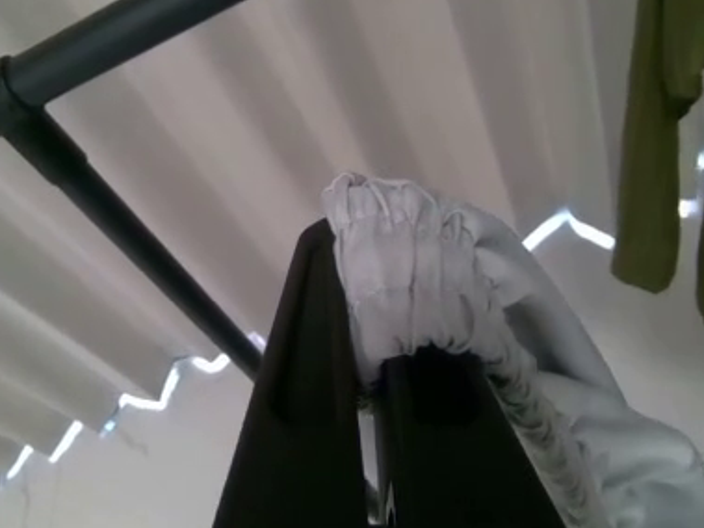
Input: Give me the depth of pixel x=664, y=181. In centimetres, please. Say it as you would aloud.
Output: Fifty-nine centimetres
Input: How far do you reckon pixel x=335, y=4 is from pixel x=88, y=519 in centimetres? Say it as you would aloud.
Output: One hundred thirty-five centimetres
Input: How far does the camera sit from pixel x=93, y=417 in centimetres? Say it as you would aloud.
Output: One hundred sixty centimetres
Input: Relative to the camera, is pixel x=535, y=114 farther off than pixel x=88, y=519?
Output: No
